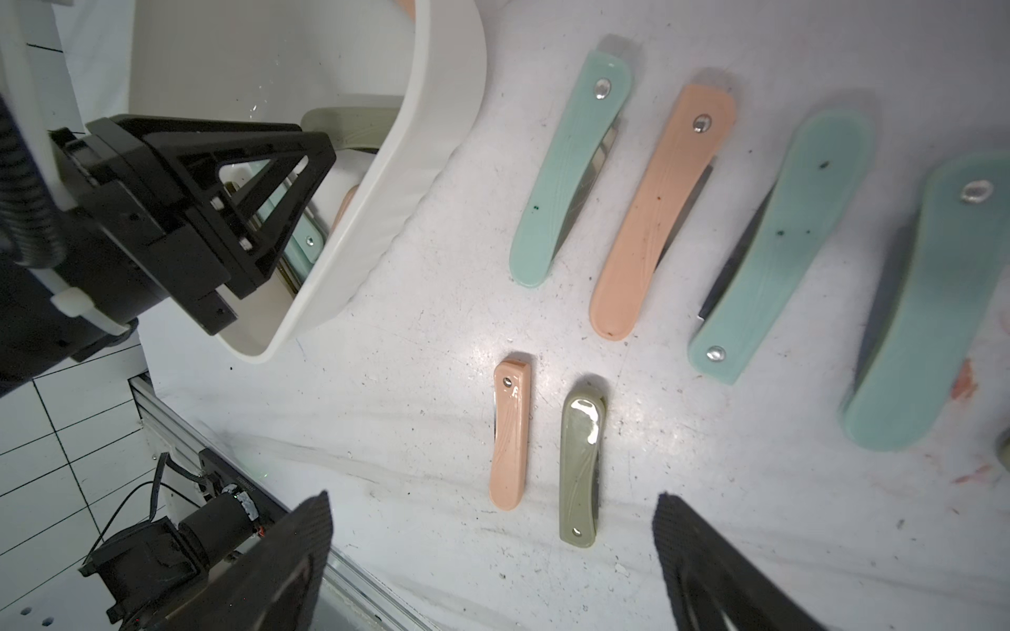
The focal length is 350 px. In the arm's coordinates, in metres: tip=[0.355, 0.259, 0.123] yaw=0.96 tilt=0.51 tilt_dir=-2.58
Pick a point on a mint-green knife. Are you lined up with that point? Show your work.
Mint-green knife: at (584, 136)
Spot straight below the gripper: (585, 366)
Gap right in the image ≈ -0.005 m
Gap up in the image ≈ 0.103 m
Image right, in the arm's axes = (cos(yaw), sin(yaw)) = (cos(0.96), sin(0.96)) = (0.574, 0.819)
Image up, in the arm's axes = (-sin(yaw), cos(yaw)) = (-0.819, 0.574)
Move = gap right * image right + gap up * image up = -0.005 * (0.574, 0.819) + 0.103 * (-0.819, 0.574) = (-0.087, 0.055) m
Goal = tip + move = (0.355, 0.259) + (-0.087, 0.055) = (0.268, 0.314) m
Distance to move = sqrt((-0.087)^2 + 0.055^2) = 0.103 m
Lined up (within 0.02 m)? 0.103 >= 0.02, so no
